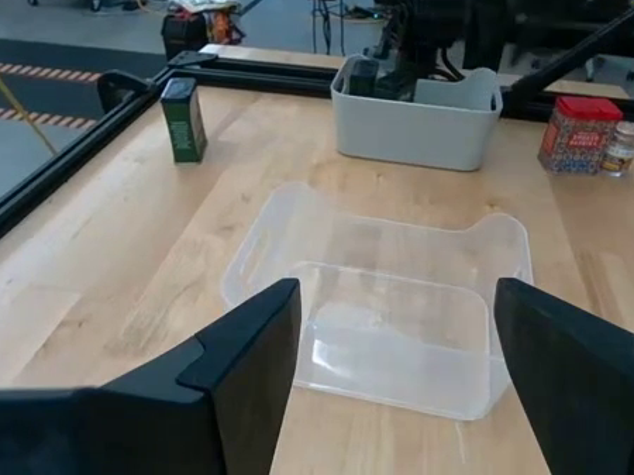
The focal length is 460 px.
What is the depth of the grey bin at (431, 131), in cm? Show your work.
Real size ≈ 18.1 cm
Opposite edges: (334, 106), (496, 121)
Size in the image = sqrt((496 - 334)^2 + (121 - 106)^2) = 163 px
Distance = focal length * real size / size in the image = 460 * 18.1 / 163 = 51.1 cm
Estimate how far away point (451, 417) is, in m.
0.307
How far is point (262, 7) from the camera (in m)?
3.688
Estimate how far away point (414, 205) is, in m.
0.492
